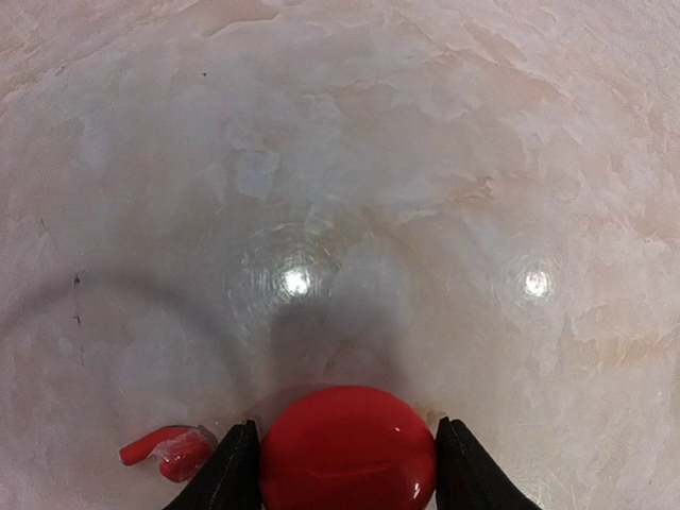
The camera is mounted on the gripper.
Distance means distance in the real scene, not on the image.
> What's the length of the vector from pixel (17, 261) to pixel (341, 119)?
around 131mm
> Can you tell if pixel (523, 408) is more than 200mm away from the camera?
no
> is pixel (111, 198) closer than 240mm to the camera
yes
